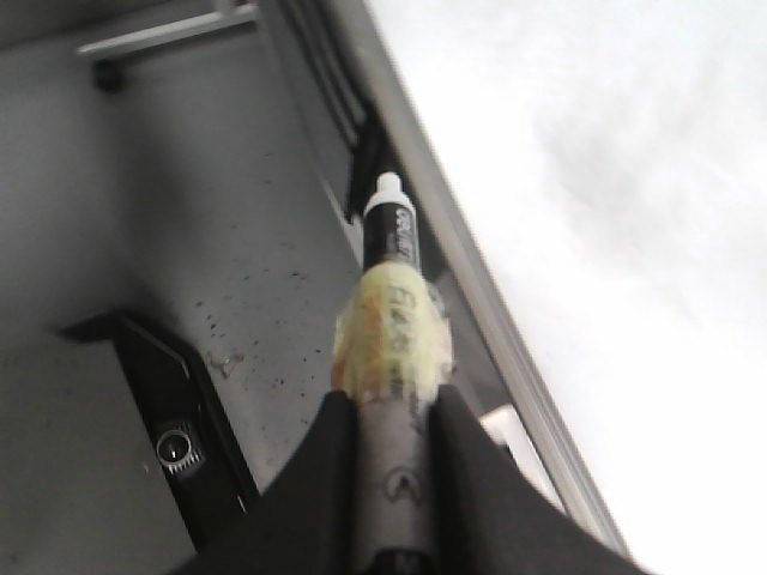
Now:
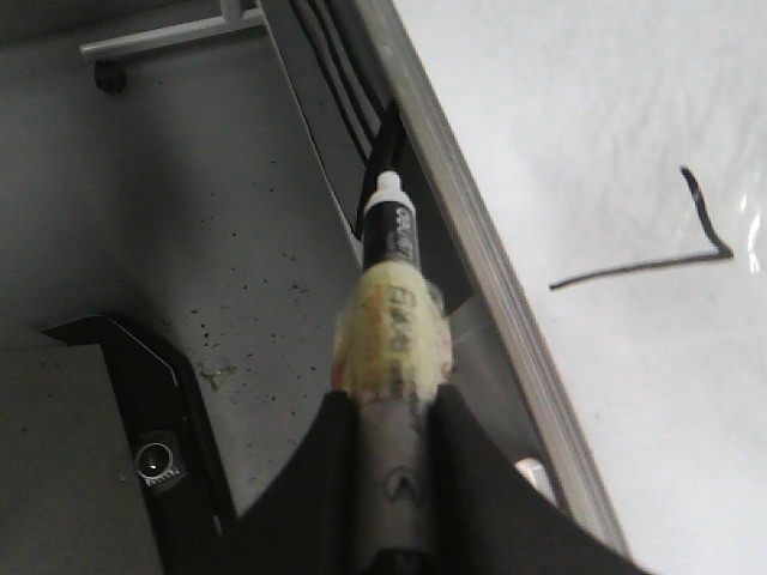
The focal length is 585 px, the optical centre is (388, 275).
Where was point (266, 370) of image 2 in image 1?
[273, 357]
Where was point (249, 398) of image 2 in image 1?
[259, 384]
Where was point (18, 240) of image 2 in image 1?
[26, 243]
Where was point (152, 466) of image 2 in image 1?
[173, 453]
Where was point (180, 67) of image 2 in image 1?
[171, 65]
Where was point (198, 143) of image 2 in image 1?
[194, 139]
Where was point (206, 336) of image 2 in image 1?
[213, 326]
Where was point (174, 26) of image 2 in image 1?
[163, 25]
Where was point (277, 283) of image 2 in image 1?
[279, 272]
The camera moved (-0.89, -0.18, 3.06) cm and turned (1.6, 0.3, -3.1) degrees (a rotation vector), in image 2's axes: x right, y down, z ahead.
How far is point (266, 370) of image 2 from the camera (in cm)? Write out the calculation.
Match in image 1: (273, 357)
Lens distortion: small
Corrected for the turn = (273, 357) rotated by (-1.6, -0.3, 3.1) degrees = (265, 367)
Disparity in y = 367 − 370 = -3 px, too small to triangulate
Depth by eye ≈ 105.7 cm
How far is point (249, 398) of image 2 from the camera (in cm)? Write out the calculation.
Match in image 1: (259, 384)
Lens distortion: small
Corrected for the turn = (259, 384) rotated by (-1.6, -0.3, 3.1) degrees = (249, 394)
Disparity in y = 394 − 398 = -4 px, too small to triangulate
Depth by eye ≈ 103.9 cm
